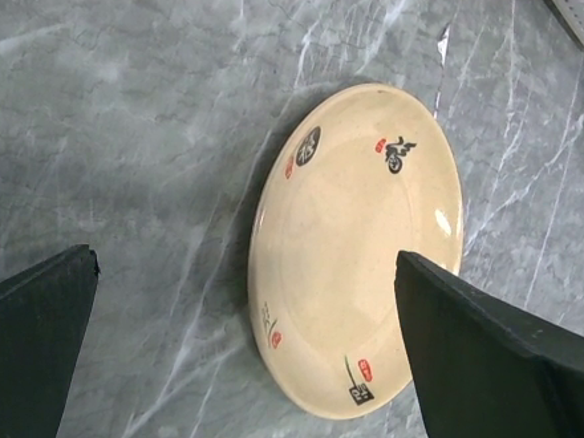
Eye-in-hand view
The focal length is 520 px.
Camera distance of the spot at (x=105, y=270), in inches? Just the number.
6.6

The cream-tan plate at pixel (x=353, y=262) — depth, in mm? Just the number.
254

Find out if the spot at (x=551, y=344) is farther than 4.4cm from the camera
yep

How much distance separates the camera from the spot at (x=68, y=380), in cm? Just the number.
12.9

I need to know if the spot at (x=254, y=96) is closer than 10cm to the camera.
nope

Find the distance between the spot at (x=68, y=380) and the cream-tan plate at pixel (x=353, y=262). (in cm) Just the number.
15.3

